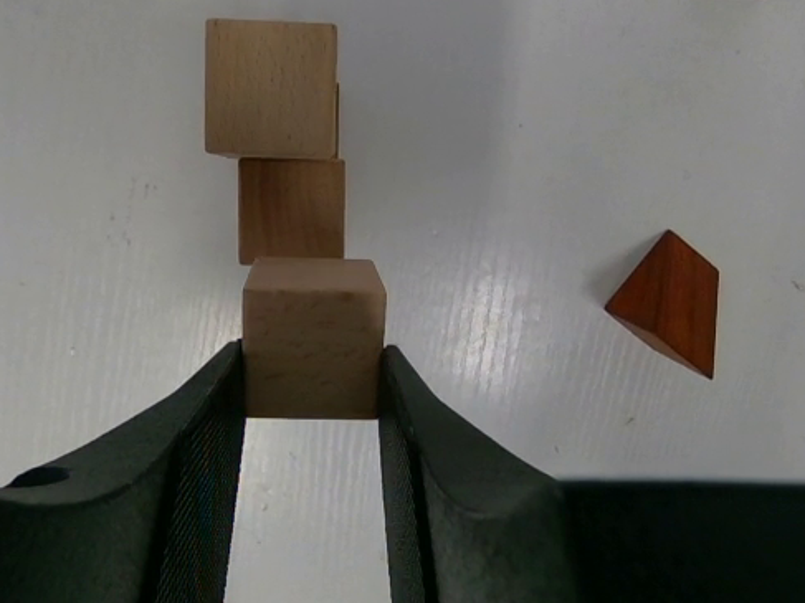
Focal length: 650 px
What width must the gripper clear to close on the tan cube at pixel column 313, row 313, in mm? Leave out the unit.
30
